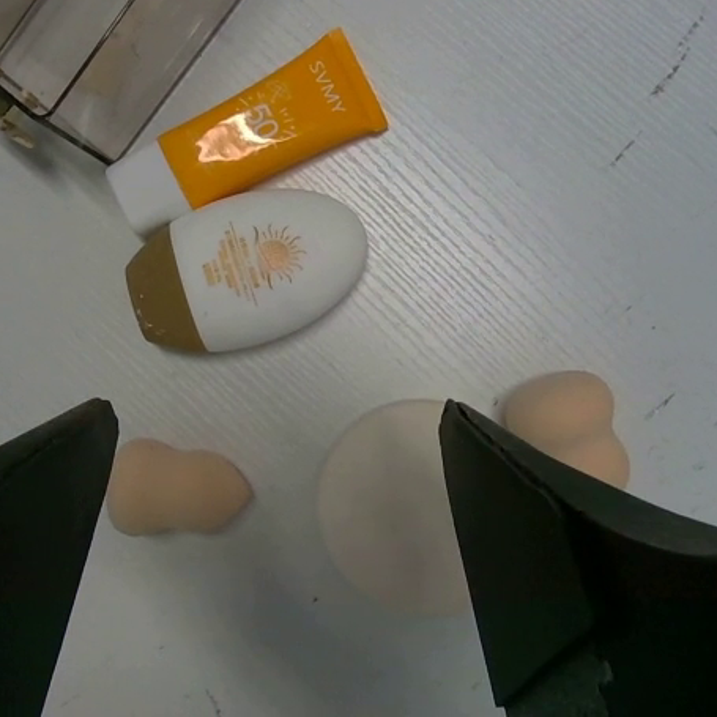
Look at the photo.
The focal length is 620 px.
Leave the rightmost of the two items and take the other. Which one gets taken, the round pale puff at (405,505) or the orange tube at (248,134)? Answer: the orange tube
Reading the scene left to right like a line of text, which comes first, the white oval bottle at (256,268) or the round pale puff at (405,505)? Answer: the white oval bottle
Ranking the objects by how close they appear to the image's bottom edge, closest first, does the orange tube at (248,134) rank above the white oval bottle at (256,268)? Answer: no
